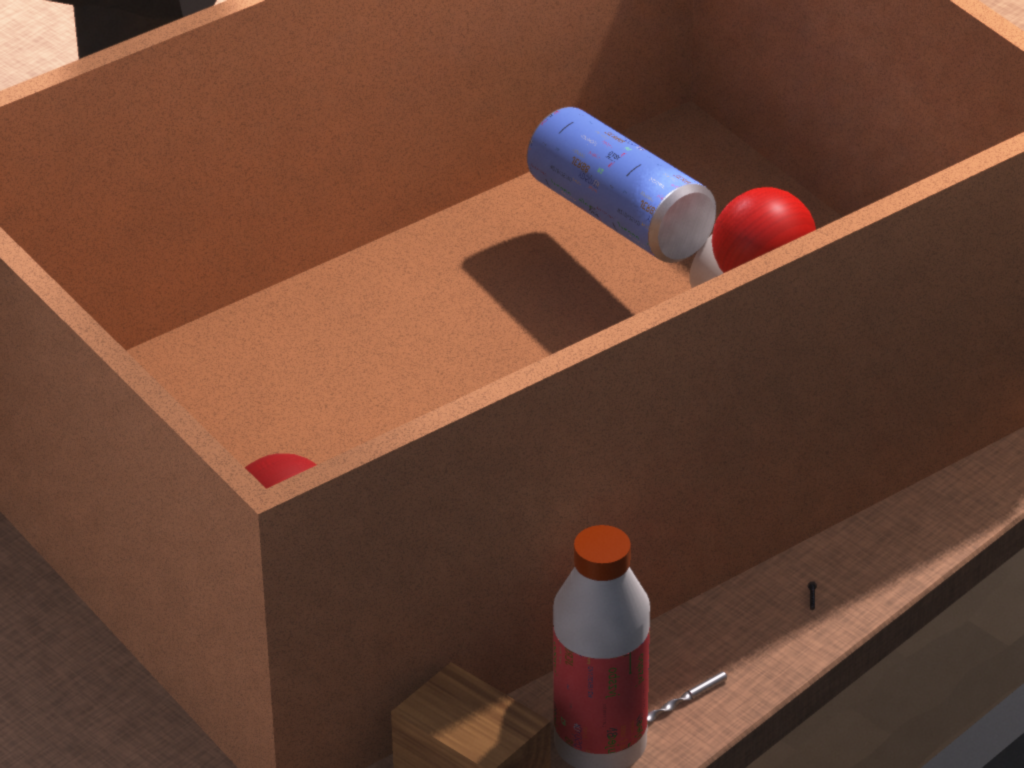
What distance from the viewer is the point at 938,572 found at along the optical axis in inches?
86.37

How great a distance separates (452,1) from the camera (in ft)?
7.74

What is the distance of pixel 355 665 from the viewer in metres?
2.02

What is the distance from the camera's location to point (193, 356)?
7.697ft

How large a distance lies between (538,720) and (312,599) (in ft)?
0.49

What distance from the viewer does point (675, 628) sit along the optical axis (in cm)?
216.0

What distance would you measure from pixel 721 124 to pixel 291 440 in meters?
0.42

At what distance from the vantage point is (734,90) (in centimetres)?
249.9

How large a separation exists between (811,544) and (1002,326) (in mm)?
172

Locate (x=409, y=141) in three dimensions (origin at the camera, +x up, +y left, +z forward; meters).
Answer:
(0.156, 0.066, 2.405)

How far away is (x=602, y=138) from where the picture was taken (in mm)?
2350

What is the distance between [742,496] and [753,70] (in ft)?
1.37

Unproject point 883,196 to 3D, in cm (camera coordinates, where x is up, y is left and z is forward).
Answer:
(12.0, -23.8, 240.0)

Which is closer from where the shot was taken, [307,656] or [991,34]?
[307,656]

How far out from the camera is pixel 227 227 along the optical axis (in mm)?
2347

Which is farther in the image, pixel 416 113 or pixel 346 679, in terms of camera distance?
pixel 416 113

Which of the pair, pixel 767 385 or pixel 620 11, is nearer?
pixel 767 385

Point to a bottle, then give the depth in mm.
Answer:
(601, 655), 2014 mm
